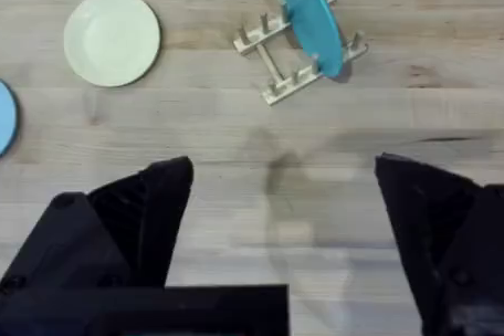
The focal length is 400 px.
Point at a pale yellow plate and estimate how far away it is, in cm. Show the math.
Position in the image: (113, 30)
Edge pixels: (64, 39), (159, 39)
Span in pixels = 159 - 64 = 95 px
Real span ≈ 11.4 cm
Depth = focal length · real span / span in pixels = 400 · 11.4 / 95 = 48.0 cm
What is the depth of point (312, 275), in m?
0.45
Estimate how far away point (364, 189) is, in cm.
45.1
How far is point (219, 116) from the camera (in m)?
0.47
